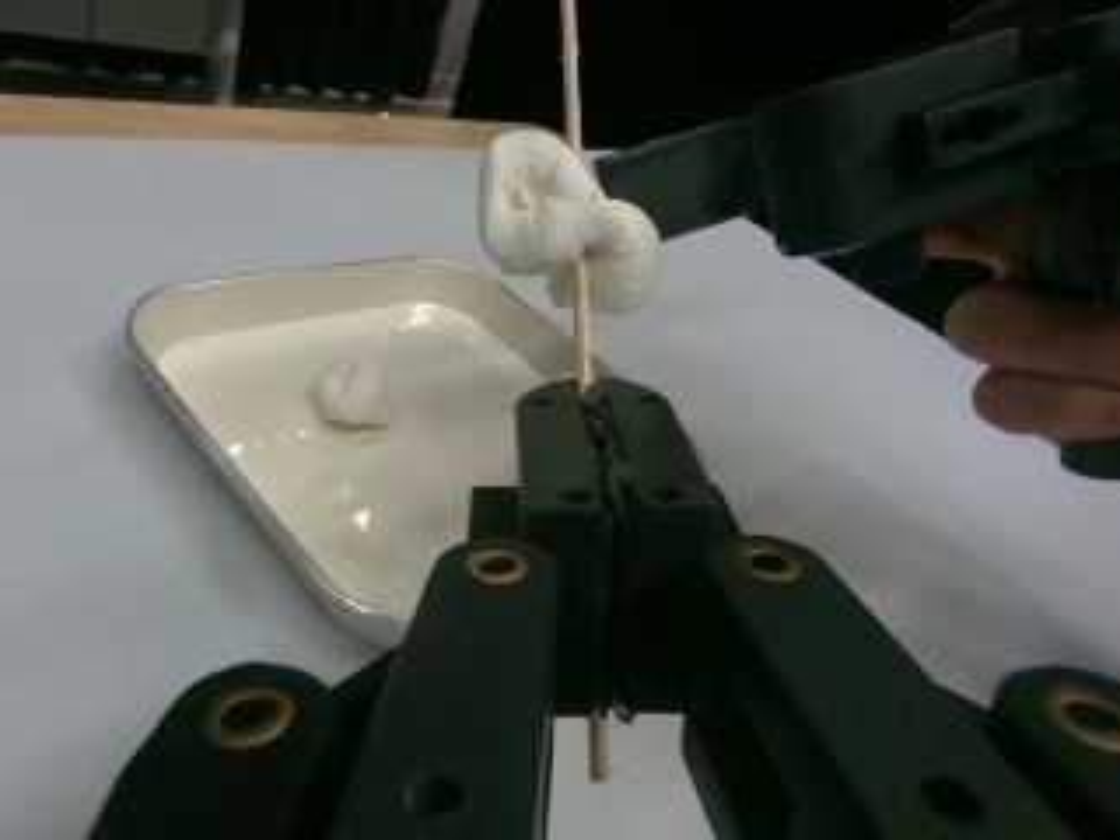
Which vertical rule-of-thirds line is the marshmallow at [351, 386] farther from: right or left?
Right
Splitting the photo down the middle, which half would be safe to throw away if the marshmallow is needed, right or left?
Right
